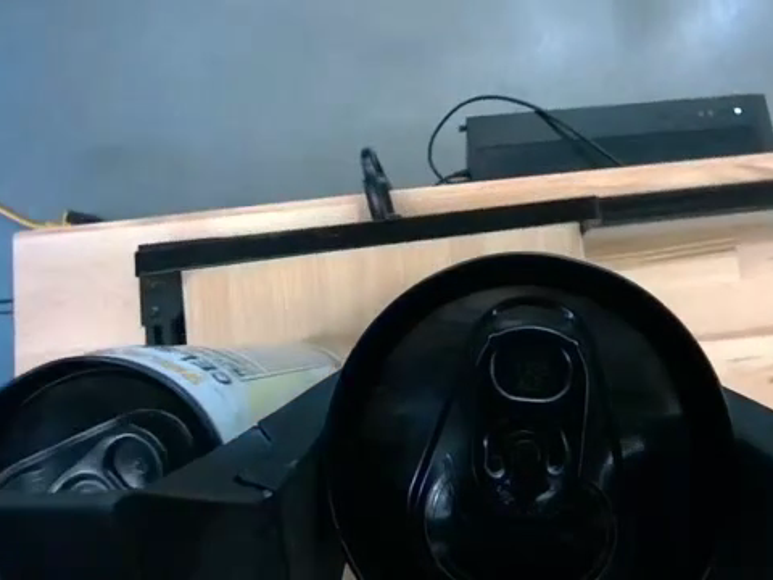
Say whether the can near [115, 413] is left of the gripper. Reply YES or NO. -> YES
